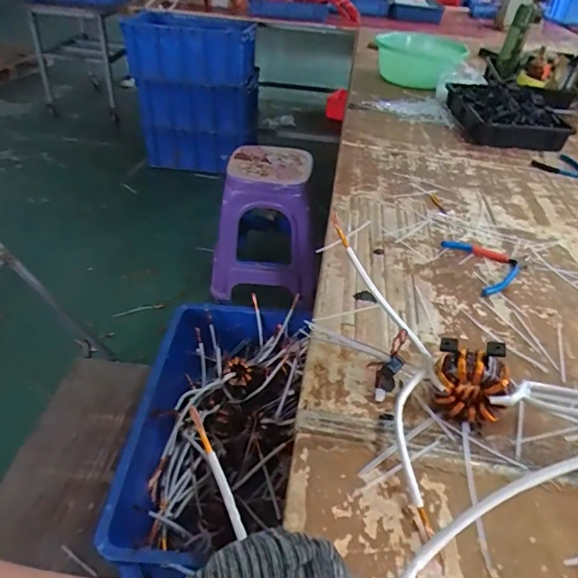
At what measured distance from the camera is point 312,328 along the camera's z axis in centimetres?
59.8

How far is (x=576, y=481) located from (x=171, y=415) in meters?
0.781

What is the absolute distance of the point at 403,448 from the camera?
469mm

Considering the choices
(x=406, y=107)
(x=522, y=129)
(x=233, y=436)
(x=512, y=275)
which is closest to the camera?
(x=512, y=275)

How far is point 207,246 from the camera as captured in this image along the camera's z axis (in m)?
2.024

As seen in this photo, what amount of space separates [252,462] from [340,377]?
1.805 feet

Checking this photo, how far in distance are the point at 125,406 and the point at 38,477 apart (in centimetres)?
24.1

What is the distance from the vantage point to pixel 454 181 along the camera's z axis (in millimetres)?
1032

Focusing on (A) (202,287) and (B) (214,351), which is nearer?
(B) (214,351)

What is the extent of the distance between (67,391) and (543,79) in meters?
1.738

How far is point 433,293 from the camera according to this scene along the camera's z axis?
705 millimetres

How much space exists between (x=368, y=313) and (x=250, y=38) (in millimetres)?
2135

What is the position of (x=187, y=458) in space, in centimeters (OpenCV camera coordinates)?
(-22.4, 37.5, 103.5)

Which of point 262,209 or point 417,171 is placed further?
point 262,209

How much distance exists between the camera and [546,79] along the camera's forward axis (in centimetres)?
152.2

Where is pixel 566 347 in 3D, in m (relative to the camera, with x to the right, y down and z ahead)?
(0.371, 0.078, 0.627)

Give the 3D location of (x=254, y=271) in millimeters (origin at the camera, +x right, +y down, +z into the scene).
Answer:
(-124, -61, 1673)

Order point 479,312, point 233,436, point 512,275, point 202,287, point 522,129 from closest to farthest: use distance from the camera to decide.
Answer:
1. point 479,312
2. point 512,275
3. point 233,436
4. point 522,129
5. point 202,287

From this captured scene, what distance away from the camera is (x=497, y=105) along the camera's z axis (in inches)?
48.21

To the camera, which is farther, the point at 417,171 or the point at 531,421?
the point at 417,171

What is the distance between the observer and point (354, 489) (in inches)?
17.94

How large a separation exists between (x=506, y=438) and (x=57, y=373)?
142.7 cm

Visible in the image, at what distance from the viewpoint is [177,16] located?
2.327 m
